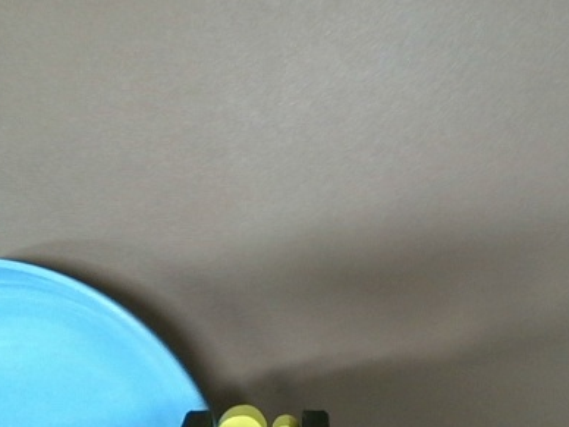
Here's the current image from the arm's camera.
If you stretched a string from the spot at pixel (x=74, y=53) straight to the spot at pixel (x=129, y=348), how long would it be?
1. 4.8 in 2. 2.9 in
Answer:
1
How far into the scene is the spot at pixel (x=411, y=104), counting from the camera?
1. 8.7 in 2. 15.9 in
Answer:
1
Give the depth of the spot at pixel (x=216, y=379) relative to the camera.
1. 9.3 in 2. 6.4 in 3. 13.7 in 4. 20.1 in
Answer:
1
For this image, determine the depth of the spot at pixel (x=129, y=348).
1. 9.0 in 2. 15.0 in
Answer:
1
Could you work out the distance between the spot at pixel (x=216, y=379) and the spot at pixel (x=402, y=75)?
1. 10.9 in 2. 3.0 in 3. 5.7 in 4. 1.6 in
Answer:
3
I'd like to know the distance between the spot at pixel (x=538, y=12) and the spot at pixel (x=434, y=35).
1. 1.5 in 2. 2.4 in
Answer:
1
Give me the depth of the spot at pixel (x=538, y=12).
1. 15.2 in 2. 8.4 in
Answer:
2
